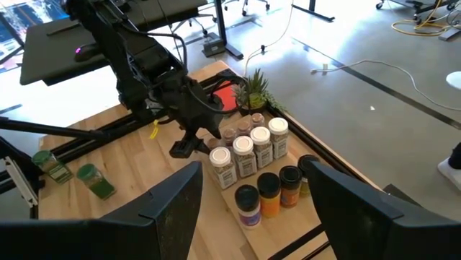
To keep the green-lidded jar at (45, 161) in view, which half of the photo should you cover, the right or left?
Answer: right
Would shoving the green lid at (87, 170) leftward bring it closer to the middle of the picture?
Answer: no
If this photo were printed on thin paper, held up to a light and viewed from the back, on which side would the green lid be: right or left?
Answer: right
